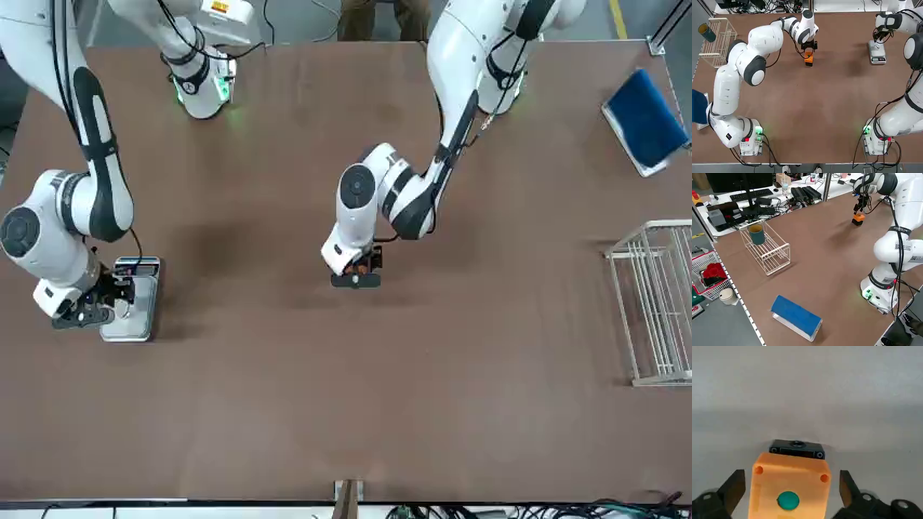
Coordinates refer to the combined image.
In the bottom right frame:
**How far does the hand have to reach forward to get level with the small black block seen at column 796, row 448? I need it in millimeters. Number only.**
49

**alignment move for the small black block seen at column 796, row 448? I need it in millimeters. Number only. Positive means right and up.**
(+1, +8)

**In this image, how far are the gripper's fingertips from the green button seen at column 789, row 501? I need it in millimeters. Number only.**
28

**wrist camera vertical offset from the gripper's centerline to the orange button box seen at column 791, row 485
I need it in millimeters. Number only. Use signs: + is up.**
-12

